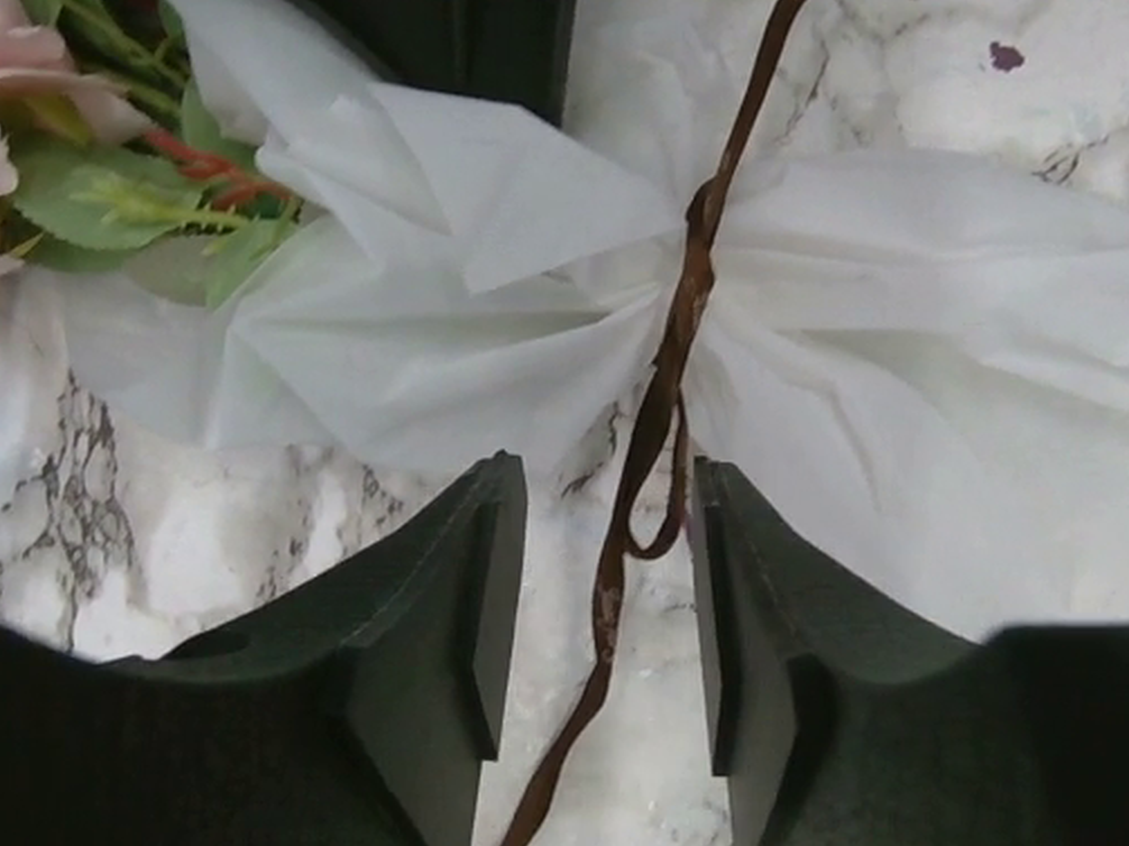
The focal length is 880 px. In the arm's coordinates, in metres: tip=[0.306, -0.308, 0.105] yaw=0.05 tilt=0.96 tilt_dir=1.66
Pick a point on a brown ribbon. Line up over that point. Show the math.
Brown ribbon: pixel (663, 407)
Spot straight below the gripper: (636, 472)
Error right in the picture ≈ 0.008 m
Error up in the picture ≈ 0.017 m
Picture right, in the arm's axes = (cos(yaw), sin(yaw)) = (cos(0.05), sin(0.05)) = (0.999, 0.050)
Picture up, in the arm's axes = (-sin(yaw), cos(yaw)) = (-0.050, 0.999)
Move = error right * picture right + error up * picture up = 0.008 * (0.999, 0.050) + 0.017 * (-0.050, 0.999) = (0.007, 0.017) m
Goal = tip + move = (0.306, -0.308) + (0.007, 0.017) = (0.313, -0.291) m
Length of the move = sqrt(0.007^2 + 0.017^2) = 0.018 m
Lined up already (within 0.02 m)? 0.018 < 0.02, so yes
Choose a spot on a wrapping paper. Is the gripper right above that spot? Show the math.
Wrapping paper: pixel (1035, 407)
Spot straight below the gripper: (636, 472)
Error right in the picture ≈ 0.094 m
Error up in the picture ≈ 0.016 m
Picture right, in the arm's axes = (cos(yaw), sin(yaw)) = (cos(0.05), sin(0.05)) = (0.999, 0.050)
Picture up, in the arm's axes = (-sin(yaw), cos(yaw)) = (-0.050, 0.999)
Move = error right * picture right + error up * picture up = 0.094 * (0.999, 0.050) + 0.016 * (-0.050, 0.999) = (0.093, 0.021) m
Goal = tip + move = (0.306, -0.308) + (0.093, 0.021) = (0.399, -0.287) m
Length of the move = sqrt(0.093^2 + 0.021^2) = 0.095 m
Lined up (within 0.02 m)? 0.095 >= 0.02, so no
